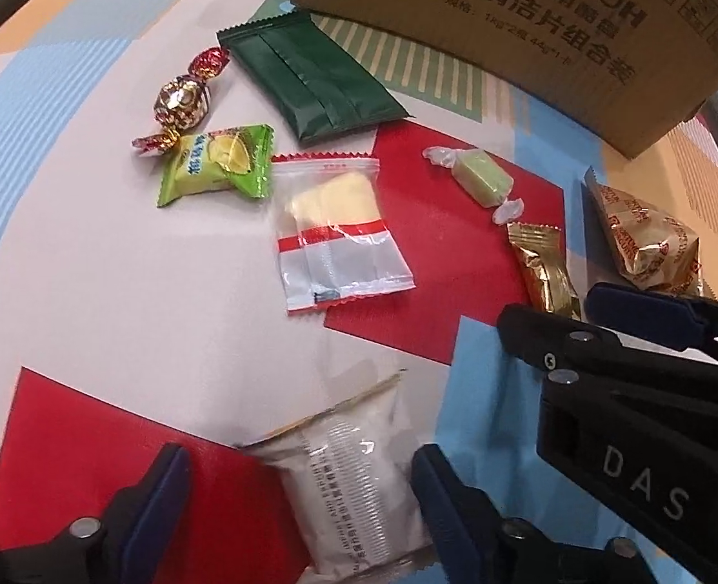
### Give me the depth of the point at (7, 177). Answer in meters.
0.128 metres

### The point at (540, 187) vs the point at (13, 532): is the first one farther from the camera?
Yes

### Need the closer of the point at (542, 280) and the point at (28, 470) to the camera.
The point at (28, 470)

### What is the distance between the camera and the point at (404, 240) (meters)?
0.150 metres

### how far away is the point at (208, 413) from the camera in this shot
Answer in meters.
0.116 metres

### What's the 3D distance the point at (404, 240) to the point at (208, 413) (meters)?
0.094 metres

